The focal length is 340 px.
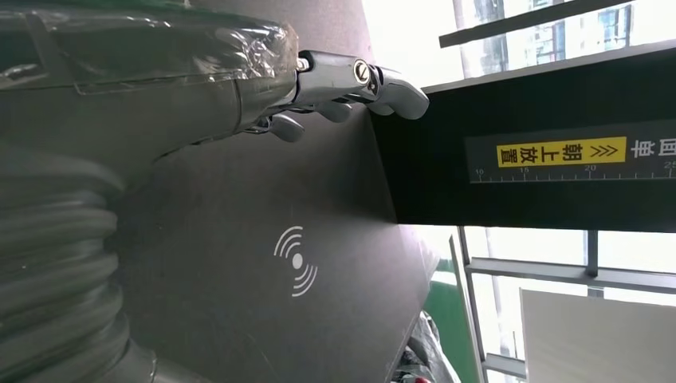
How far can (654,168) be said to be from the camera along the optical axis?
255 mm

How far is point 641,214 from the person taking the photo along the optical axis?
27.4 centimetres

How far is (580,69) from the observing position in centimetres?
25.1

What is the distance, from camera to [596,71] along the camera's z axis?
246 mm

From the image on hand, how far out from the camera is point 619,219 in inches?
11.12

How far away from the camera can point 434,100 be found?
317 mm

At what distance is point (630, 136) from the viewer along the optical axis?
0.831 feet

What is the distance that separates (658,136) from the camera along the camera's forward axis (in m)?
0.24

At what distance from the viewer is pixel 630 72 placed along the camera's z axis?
237 mm
